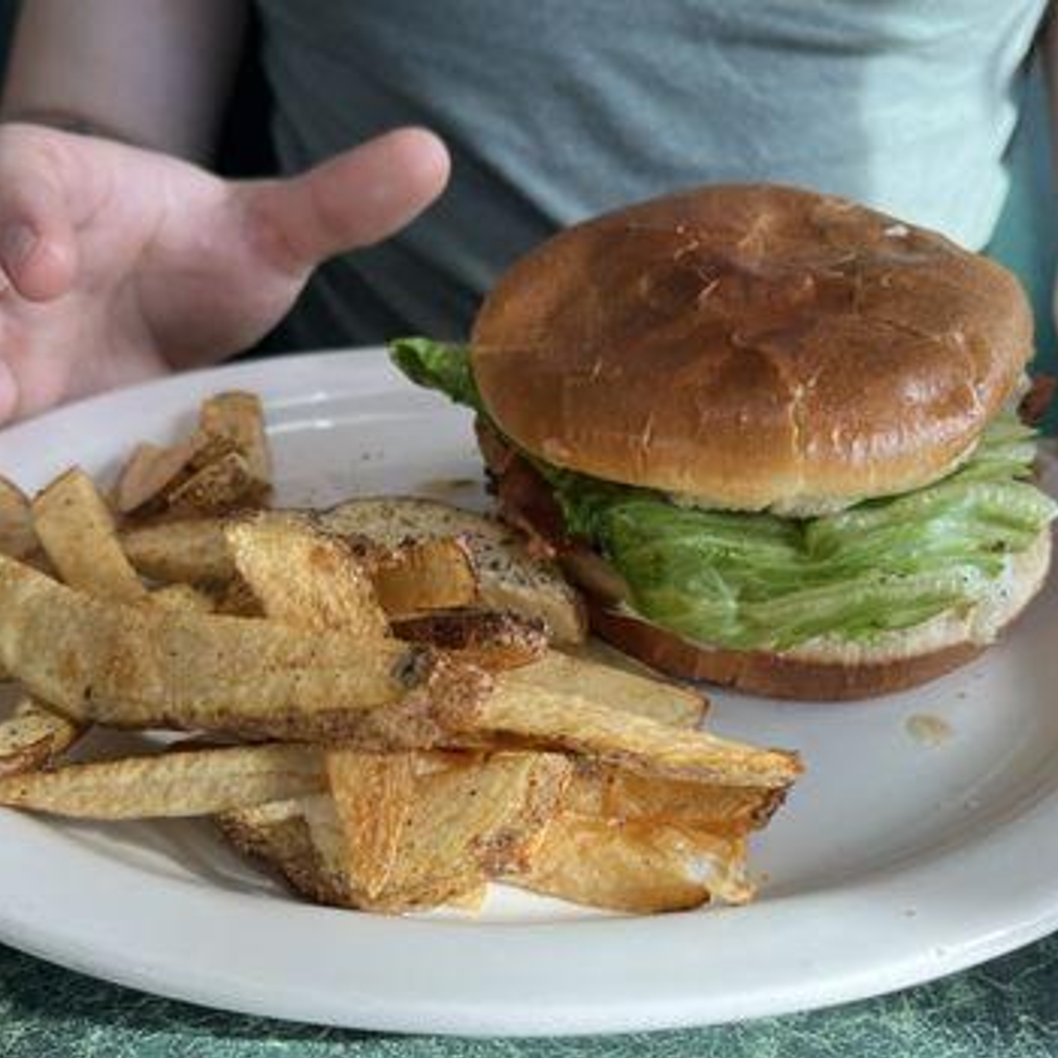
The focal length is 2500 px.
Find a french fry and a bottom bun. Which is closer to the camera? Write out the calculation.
French fry: at (194, 660), depth ≈ 44.5 cm
Bottom bun: at (841, 657), depth ≈ 54.1 cm
Depths: 44.5 < 54.1
Closer to the camera: french fry
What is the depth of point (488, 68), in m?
0.695
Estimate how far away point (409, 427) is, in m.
0.653
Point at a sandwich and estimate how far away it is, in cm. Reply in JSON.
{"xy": [766, 433], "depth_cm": 51.7}
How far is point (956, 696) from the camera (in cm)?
55.1
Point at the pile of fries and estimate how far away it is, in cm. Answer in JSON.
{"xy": [327, 684], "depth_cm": 43.1}
